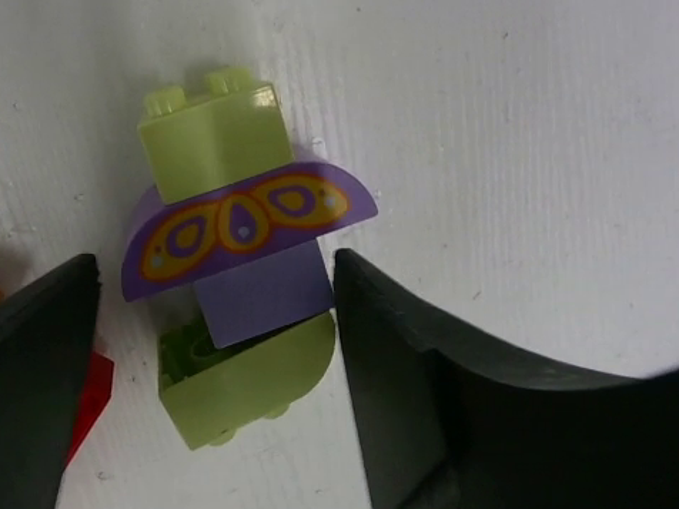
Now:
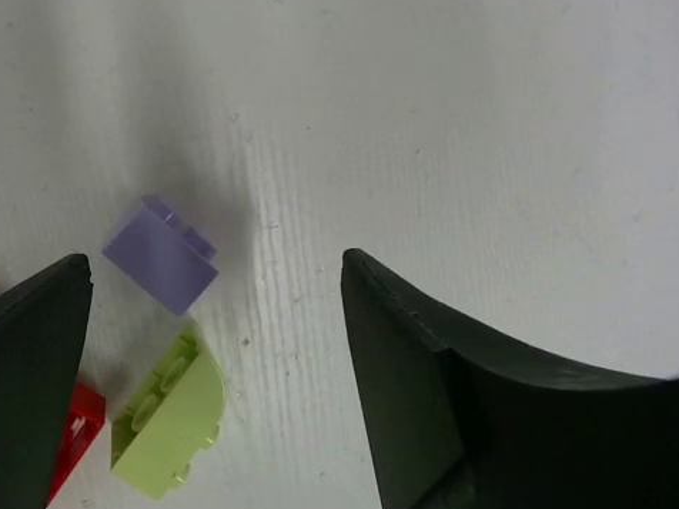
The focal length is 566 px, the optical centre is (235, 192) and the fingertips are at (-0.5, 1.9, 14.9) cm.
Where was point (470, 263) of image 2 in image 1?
[569, 180]
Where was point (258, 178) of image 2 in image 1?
[294, 81]
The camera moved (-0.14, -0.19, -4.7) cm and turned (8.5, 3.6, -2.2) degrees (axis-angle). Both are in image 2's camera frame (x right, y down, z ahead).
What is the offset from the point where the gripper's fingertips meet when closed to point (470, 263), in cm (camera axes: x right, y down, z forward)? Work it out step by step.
In image 1: (569, 180)
Lens distortion: small
Without the rotation = (569, 180) rotated by (-8.5, -3.6, 2.2) degrees = (524, 275)
Shift in x = 524 - 470 = 54 px
Pixels from centre = 524 - 235 = 289 px
Depth = (focal length × move right - pixels from centre × move ahead) / shift = (566 × (-0.14) - 289 × (-4.7)) / 54 = (-79.24 - (-1358.3)) / 54 = 1279.06 / 54 = 23.7 cm
Right of the camera = (x - centre x) × depth / focal length = (470 - 235) × 23.7 / 566 = 9.8 cm
Down from the camera = (y - centre y) × depth / focal length = (263 - 192) × 23.7 / 566 = 3.0 cm
Offset = (right, down, depth) - fingertips = (9.8, 3.0, 23.7) - (-0.5, 1.9, 14.9) = (10.3, 1.1, 8.8) cm
Between the fingers? no
